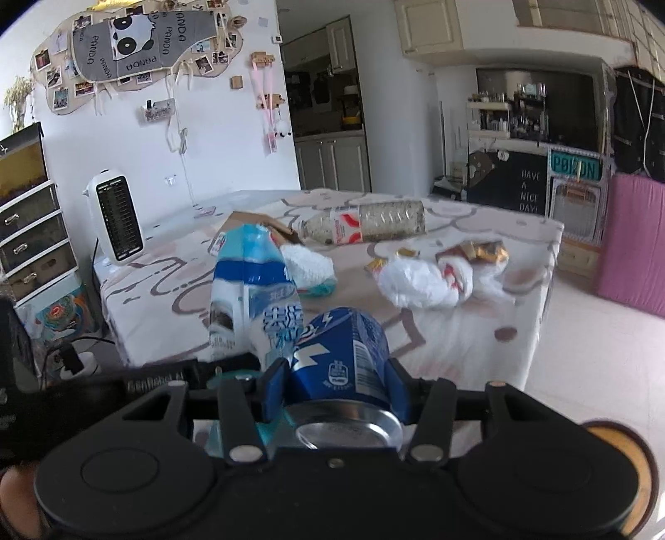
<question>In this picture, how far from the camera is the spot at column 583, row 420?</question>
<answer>0.82 m, roughly.</answer>
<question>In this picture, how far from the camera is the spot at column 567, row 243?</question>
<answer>1.63 m, roughly.</answer>
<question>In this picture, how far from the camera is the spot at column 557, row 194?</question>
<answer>1.54 m, roughly.</answer>
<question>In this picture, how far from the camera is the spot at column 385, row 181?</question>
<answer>2.42 m, roughly.</answer>
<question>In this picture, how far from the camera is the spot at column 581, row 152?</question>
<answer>1.31 m, roughly.</answer>
